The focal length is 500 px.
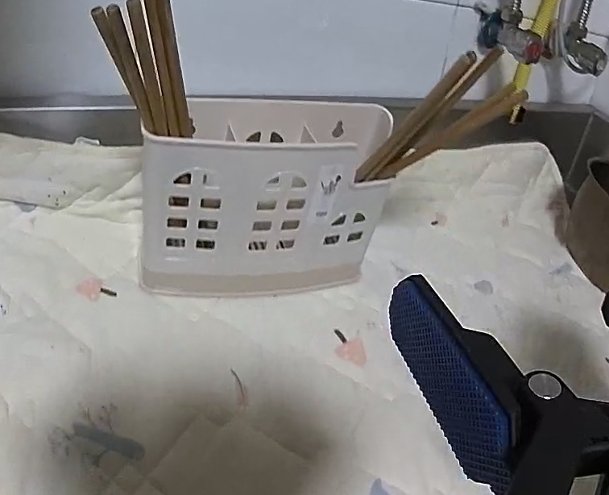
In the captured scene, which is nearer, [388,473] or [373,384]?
[388,473]

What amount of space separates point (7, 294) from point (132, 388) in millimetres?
126

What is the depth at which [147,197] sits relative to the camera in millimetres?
330

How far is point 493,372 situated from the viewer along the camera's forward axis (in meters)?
0.086

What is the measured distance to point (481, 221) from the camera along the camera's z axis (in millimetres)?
560

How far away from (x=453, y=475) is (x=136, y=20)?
1.138ft

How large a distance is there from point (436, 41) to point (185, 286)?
0.357m

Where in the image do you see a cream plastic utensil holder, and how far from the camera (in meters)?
(259, 216), 0.357 meters

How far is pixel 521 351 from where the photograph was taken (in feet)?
1.338

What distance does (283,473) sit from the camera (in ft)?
0.956

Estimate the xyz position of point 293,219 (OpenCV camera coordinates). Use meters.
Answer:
(-0.008, -0.021, 0.369)

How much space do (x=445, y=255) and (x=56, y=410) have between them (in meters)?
0.383

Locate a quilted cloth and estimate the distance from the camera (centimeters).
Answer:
[155, 426], 29.6 centimeters

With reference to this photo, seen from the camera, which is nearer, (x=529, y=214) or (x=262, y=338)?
(x=262, y=338)

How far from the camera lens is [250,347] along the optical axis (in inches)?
14.40

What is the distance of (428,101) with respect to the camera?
296 millimetres

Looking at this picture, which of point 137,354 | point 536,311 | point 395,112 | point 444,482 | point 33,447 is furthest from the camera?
point 395,112

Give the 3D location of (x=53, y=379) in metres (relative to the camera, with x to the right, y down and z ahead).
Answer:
(-0.161, 0.096, 0.296)

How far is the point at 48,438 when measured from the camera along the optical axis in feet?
0.864
